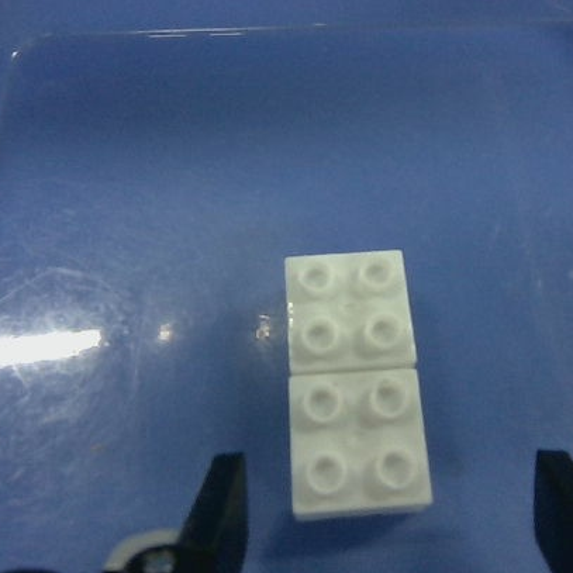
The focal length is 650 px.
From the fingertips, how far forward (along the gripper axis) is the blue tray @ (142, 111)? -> 70 millimeters
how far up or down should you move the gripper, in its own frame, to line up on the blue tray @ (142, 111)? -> up 98 millimeters
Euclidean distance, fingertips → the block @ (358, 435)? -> 19 millimeters
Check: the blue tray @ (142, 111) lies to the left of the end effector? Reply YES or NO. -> YES
